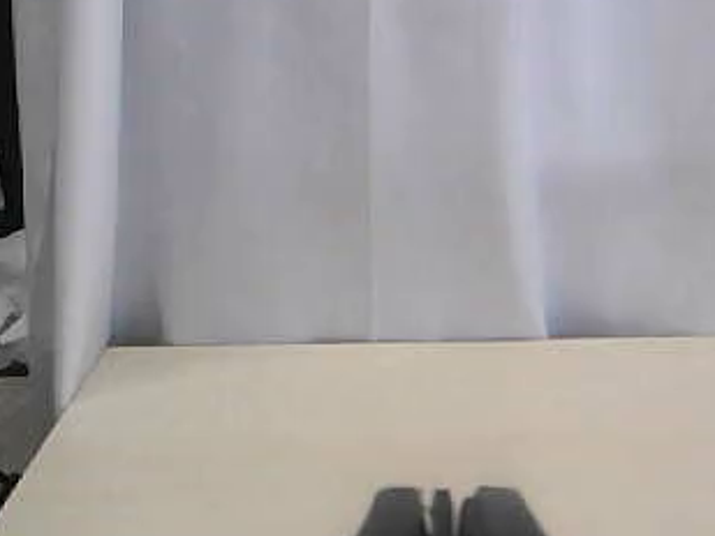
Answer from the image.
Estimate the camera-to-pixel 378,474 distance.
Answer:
about 0.562 m
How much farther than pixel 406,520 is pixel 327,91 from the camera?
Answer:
about 0.545 m
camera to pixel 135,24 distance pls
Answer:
about 0.662 m
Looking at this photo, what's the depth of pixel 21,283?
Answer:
about 0.789 m
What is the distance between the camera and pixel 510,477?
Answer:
about 0.548 m
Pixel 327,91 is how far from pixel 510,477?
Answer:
about 0.246 m
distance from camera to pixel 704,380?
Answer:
about 0.626 m
